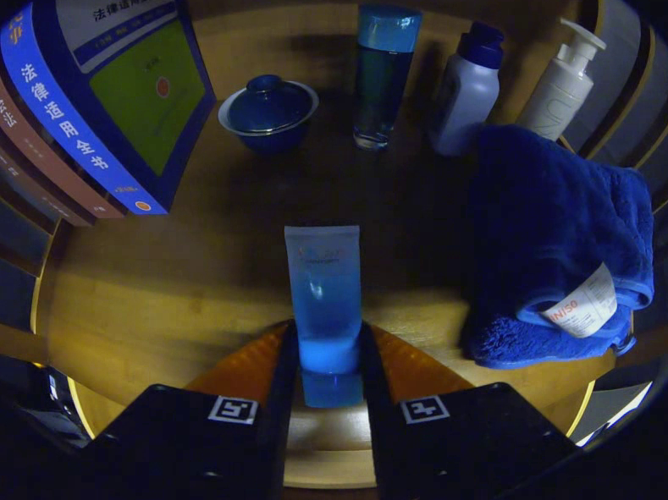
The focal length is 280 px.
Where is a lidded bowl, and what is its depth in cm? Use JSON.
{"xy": [268, 112], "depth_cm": 17.4}
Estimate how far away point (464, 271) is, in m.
0.168
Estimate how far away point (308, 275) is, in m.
0.123
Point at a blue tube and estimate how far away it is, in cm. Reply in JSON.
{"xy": [323, 296], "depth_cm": 12.4}
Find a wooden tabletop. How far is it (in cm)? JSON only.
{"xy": [165, 288], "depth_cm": 16.3}
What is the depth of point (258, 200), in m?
0.200
